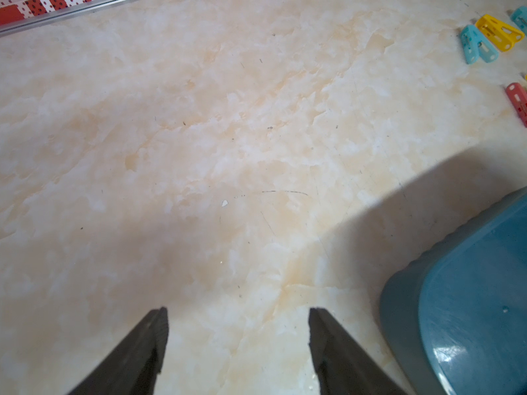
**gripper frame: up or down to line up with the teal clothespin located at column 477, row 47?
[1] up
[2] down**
[1]

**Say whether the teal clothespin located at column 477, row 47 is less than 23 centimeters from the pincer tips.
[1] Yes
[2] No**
[2]

